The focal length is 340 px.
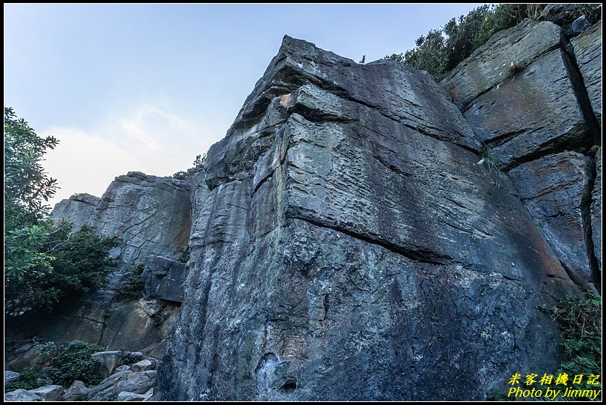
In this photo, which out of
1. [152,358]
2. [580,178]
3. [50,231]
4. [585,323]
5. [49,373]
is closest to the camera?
[585,323]

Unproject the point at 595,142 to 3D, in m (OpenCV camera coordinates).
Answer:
(4.65, -0.95, 5.36)

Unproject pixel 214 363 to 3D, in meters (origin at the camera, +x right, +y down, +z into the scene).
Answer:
(-1.00, 1.81, 3.78)

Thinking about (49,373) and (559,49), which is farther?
(49,373)

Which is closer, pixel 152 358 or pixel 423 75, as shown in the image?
pixel 423 75

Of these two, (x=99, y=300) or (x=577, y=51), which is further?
(x=99, y=300)

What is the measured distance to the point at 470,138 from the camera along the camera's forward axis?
6.28 m

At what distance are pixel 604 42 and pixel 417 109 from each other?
2.96 metres

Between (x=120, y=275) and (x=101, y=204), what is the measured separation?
489cm

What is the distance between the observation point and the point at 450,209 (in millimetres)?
4773

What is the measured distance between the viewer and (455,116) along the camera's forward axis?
22.0 ft

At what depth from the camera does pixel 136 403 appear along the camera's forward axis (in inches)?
153

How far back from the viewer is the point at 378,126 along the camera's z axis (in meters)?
5.36

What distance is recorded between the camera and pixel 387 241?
13.2ft

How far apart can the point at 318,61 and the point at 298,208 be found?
3.60m

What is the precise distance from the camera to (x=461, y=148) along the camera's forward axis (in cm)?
595

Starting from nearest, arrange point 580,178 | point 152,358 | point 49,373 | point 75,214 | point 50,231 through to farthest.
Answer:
1. point 580,178
2. point 49,373
3. point 152,358
4. point 50,231
5. point 75,214

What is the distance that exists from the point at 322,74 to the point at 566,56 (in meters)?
4.51

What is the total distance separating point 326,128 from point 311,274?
2182mm

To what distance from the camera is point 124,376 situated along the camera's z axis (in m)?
6.35

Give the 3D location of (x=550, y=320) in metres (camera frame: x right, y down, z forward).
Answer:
(3.09, 1.47, 4.20)

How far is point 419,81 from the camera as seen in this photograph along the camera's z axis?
7.14 m

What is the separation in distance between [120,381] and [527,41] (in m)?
10.2
